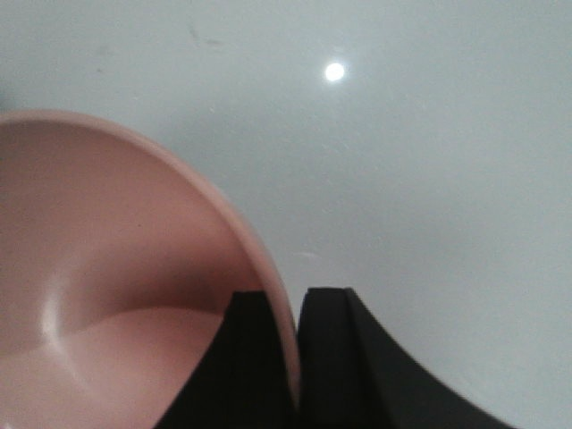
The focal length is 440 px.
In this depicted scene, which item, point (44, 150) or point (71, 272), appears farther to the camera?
point (71, 272)

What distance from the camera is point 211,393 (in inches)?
2.98

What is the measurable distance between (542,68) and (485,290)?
0.451 ft

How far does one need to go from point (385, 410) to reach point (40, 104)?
35.5 cm

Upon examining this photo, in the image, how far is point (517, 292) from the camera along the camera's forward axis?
239 mm

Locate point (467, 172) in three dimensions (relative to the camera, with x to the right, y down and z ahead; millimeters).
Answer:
(108, -18, 259)

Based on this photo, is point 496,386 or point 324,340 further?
point 496,386

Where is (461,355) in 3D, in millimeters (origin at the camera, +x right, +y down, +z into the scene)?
(95, 81, 237)

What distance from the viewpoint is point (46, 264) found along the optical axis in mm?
151

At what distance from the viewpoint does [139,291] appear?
0.155 m

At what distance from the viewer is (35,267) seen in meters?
0.150

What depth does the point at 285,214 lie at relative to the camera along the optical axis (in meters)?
0.274

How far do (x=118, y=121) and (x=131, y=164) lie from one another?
0.689 ft

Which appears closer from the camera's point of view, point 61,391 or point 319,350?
point 319,350

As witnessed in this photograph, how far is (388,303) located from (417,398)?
184mm

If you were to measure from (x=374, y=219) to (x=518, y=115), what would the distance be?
0.341 ft

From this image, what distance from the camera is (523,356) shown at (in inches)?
9.09

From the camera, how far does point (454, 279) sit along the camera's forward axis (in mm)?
246

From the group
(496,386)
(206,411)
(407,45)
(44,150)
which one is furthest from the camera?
(407,45)

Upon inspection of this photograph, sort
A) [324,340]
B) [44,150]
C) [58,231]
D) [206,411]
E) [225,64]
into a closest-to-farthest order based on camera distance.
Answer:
[206,411] → [324,340] → [44,150] → [58,231] → [225,64]

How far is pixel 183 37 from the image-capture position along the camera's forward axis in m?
0.327

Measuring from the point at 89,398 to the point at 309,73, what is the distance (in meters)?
0.228

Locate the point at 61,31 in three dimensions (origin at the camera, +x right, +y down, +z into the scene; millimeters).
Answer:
(-177, -138, 354)
